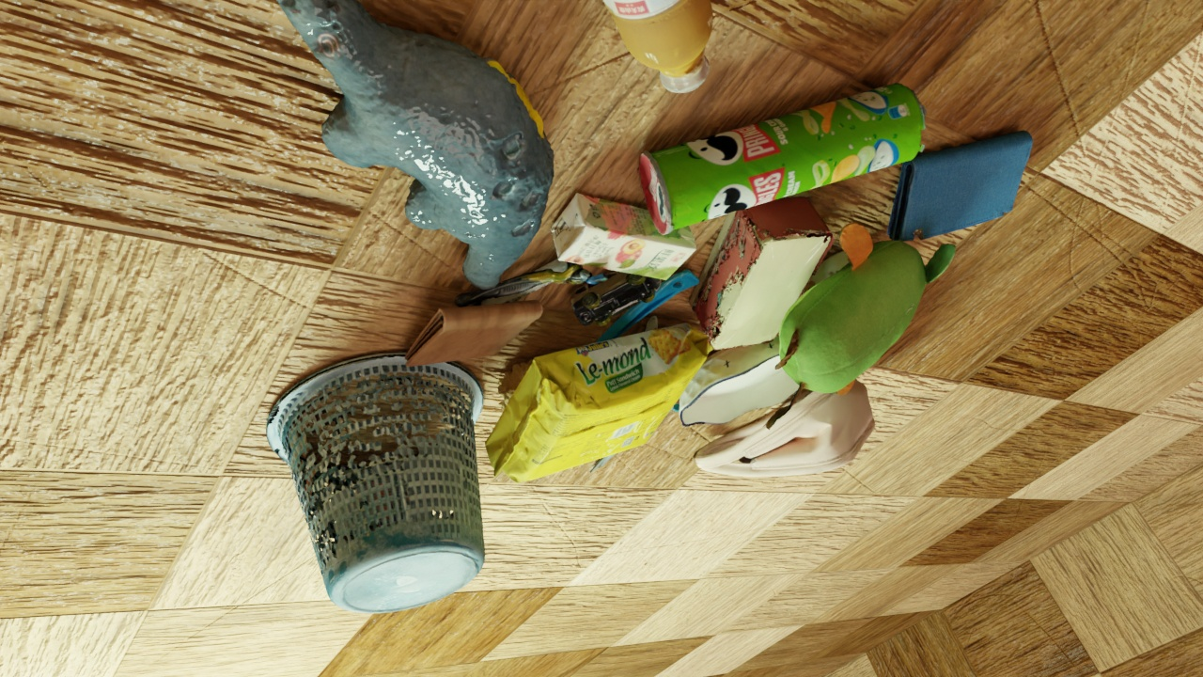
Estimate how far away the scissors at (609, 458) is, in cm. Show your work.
Edge pixels: (589, 470), (679, 406)
True size across the line of sight ≈ 14.3 cm
Apparent size = √((679 - 589)² + (470 - 406)²) = 110 px
Focal length ≈ 860 px
Depth = focal length · true size / apparent size = 860 · 14.3 / 110 = 111.8 cm
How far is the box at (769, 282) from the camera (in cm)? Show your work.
Edge pixels: (807, 198), (713, 349)
True size across the line of sight ≈ 17.8 cm
Apparent size = √((807 - 713)² + (349 - 198)²) = 178 px
Depth = focal length · true size / apparent size = 860 · 17.8 / 178 = 86.0 cm
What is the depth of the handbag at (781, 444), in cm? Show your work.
Edge pixels: (694, 463), (873, 418)
True size across the line of sight ≈ 24.1 cm
Apparent size = √((873 - 694)² + (463 - 418)²) = 185 px
Depth = focal length · true size / apparent size = 860 · 24.1 / 185 = 112.0 cm
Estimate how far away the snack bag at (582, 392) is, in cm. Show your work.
Edge pixels: (492, 431), (700, 366)
True size across the line of sight ≈ 22.9 cm
Apparent size = √((700 - 492)² + (431 - 366)²) = 218 px
Depth = focal length · true size / apparent size = 860 · 22.9 / 218 = 90.3 cm
